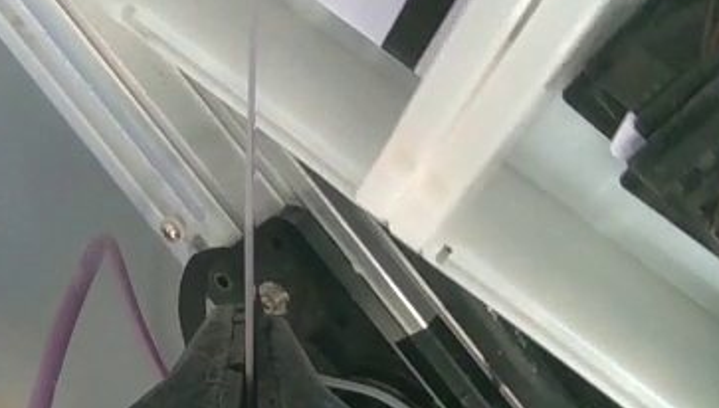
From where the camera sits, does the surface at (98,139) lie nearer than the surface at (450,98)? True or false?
false
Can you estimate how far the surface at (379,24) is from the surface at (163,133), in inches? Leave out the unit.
4.9
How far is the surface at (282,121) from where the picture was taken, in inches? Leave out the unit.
10.0
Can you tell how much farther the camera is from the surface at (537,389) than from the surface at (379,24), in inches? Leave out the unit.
2.1
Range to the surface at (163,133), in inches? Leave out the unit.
13.7
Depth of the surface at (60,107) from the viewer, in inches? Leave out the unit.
14.6
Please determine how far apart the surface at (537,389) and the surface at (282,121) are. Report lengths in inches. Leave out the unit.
5.5
